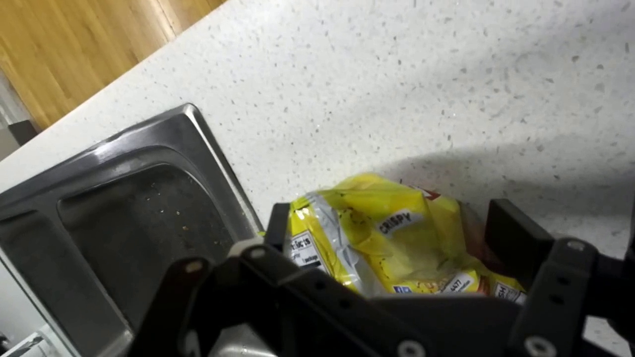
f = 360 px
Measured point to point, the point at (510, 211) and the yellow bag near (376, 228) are 5.7 cm apart.
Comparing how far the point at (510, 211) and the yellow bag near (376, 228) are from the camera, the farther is the yellow bag near (376, 228).
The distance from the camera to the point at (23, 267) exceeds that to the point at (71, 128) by 34.5 cm.
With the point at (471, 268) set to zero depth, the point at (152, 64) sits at 10.2 cm.
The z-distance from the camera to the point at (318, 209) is 18.1 cm.
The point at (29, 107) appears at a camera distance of 202.0 cm.
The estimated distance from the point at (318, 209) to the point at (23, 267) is 81.8 cm.
